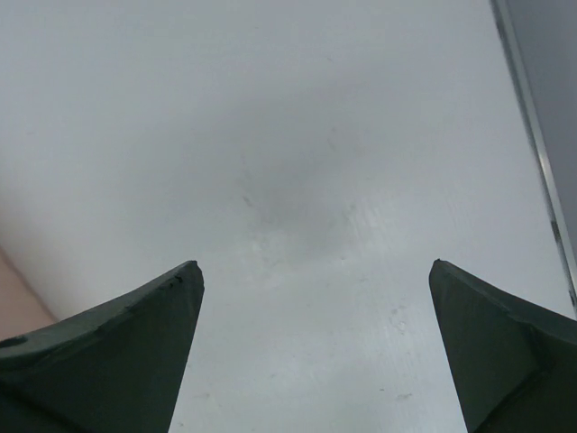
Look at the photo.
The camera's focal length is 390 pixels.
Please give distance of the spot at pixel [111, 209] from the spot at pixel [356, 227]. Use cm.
24
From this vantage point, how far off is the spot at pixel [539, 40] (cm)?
34
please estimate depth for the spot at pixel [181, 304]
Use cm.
13
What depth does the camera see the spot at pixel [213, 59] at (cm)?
39
